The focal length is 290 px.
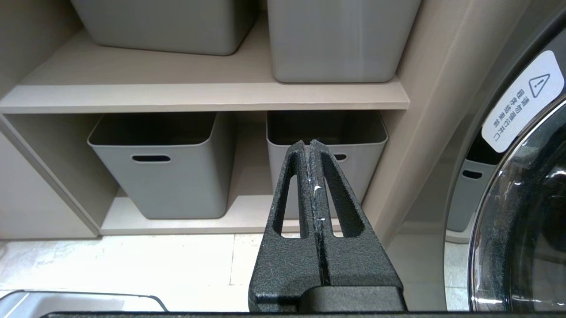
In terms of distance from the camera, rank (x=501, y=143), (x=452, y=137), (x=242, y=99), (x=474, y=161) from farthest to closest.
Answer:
(x=242, y=99) → (x=452, y=137) → (x=474, y=161) → (x=501, y=143)

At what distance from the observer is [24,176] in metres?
0.594

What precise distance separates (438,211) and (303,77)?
0.322 m

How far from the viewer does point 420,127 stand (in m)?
0.490

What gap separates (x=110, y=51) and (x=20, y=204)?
0.414 m

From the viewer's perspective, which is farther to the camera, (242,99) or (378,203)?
(378,203)

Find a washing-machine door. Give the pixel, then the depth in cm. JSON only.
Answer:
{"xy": [522, 198], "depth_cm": 29.2}

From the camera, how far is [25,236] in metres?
0.768

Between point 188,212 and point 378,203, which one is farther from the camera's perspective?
point 188,212

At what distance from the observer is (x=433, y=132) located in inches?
19.40

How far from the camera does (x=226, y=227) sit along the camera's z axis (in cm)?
81.0

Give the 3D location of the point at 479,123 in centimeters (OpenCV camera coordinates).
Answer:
(23.9, -4.4, 34.1)

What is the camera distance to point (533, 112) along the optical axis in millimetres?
260

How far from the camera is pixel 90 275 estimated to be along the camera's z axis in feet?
2.406

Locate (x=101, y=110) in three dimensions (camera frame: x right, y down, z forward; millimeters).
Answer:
(-317, -86, 503)

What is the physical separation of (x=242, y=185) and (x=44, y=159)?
48.6 cm

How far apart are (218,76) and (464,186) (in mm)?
459

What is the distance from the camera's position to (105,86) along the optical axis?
0.536 metres
